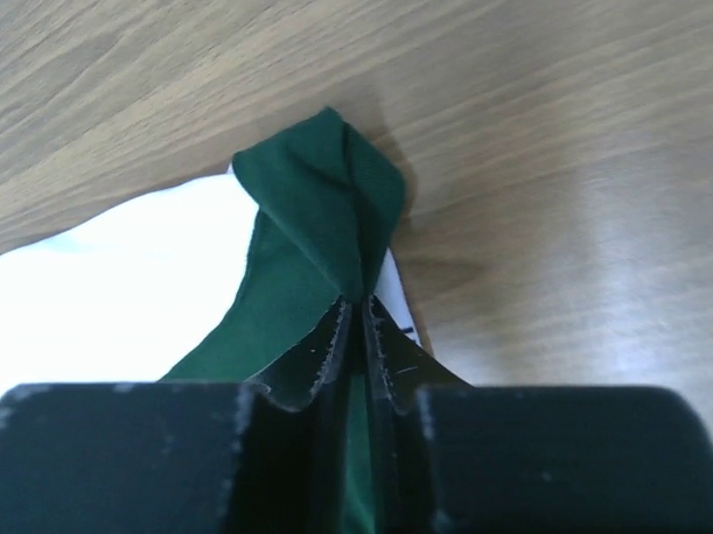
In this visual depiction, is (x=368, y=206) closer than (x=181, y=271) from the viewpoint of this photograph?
Yes

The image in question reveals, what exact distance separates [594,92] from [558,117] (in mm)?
12

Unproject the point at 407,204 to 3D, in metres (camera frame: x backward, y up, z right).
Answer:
(-0.169, 0.024, 0.019)

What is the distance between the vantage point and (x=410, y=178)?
0.167 metres

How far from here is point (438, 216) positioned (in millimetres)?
166

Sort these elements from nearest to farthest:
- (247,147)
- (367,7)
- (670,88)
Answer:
(670,88)
(367,7)
(247,147)

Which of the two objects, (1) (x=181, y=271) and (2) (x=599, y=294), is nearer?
(2) (x=599, y=294)

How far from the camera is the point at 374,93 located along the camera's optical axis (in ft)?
0.539

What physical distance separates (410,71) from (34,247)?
0.224 meters

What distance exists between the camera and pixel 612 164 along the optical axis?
14.3 cm

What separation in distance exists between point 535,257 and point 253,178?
107 millimetres

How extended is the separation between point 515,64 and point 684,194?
0.216ft

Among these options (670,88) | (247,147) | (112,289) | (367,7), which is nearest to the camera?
(670,88)

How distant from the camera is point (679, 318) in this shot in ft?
0.483

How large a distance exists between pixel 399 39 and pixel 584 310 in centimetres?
11.3

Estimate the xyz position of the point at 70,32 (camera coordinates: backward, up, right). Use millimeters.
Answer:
(-209, 108, -132)

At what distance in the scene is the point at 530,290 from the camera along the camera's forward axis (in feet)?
0.530

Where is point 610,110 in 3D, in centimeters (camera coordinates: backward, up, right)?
(-13.9, 4.8, 7.8)

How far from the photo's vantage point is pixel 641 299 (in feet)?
0.491

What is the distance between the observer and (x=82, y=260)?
0.794 feet

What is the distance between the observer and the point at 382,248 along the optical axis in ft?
0.548

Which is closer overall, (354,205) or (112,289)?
(354,205)
